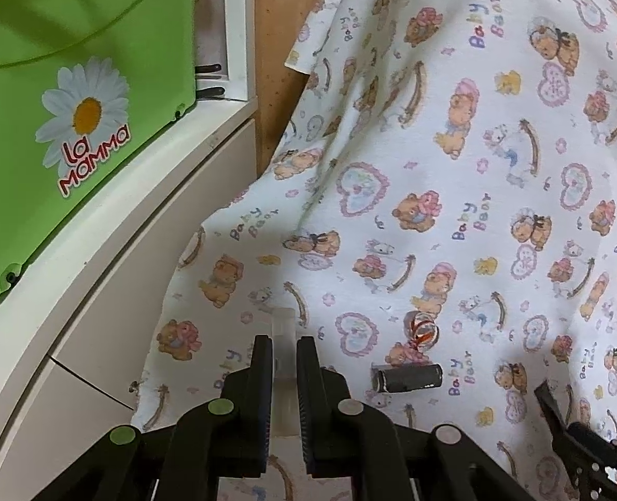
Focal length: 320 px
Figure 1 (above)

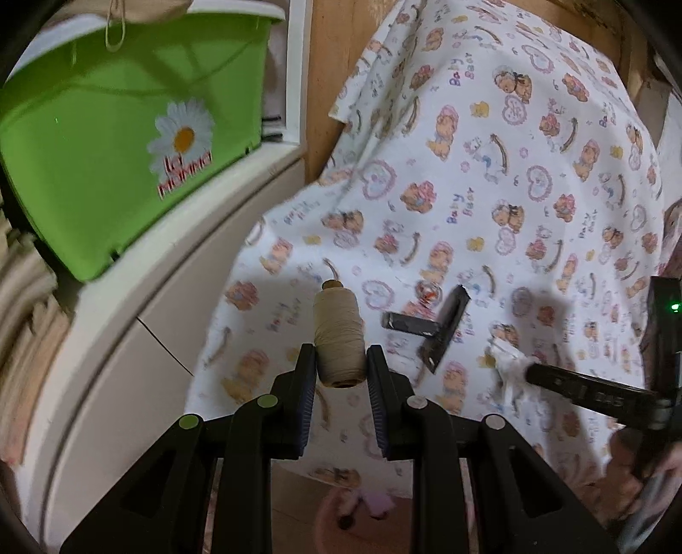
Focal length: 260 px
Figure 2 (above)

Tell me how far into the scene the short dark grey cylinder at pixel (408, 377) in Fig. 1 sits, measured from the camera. Roughly 19.9 centimeters.
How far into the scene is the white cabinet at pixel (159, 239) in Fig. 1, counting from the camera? Around 32.5 centimeters.
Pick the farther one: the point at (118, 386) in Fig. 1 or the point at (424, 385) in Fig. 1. The point at (118, 386) in Fig. 1 is the more distant one.
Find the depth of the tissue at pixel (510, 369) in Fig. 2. The depth is 20.3 centimeters.
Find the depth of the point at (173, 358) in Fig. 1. 19.6 centimeters.
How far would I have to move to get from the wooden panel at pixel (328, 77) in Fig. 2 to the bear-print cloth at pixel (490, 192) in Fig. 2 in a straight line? Roughly 50.4 centimeters in a straight line.
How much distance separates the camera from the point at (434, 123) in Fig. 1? Looks like 15.4 centimeters.
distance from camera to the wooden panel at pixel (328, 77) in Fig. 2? The wooden panel at pixel (328, 77) in Fig. 2 sits about 47.0 centimeters away.
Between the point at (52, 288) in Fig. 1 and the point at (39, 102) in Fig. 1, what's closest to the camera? Should be the point at (39, 102) in Fig. 1.
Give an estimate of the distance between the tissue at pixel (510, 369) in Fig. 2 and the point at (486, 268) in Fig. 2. ~10.5 centimeters
